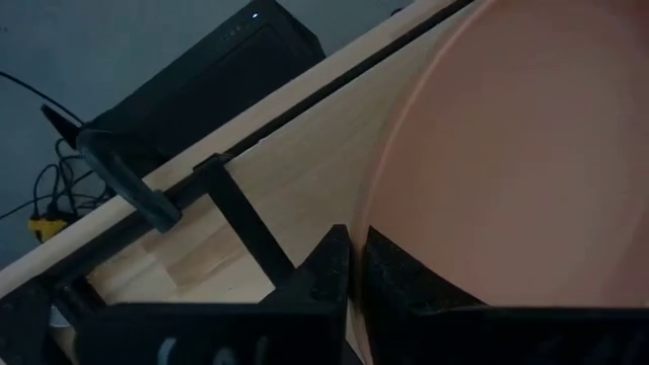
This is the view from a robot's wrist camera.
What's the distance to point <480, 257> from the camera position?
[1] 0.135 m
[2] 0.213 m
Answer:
1
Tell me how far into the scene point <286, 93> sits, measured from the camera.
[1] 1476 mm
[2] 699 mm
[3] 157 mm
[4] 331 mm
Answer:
3
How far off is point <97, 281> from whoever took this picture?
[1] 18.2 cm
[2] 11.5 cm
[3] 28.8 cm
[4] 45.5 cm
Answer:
3
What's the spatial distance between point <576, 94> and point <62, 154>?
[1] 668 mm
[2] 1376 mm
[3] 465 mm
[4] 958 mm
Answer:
2
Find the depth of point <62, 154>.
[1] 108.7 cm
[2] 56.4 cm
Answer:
1
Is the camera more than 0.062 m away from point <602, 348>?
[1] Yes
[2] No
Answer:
2
